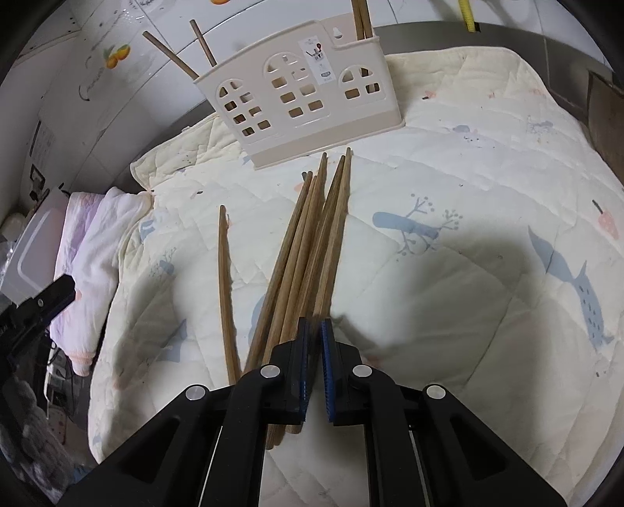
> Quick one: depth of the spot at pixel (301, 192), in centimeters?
~20.6 cm
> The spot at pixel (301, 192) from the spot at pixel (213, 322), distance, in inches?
~5.2 in
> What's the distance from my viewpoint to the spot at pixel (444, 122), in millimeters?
~197 mm
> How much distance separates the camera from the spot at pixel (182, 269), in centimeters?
~23.4 cm
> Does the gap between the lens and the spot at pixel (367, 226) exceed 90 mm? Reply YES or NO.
YES
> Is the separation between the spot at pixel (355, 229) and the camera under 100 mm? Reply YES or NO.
NO
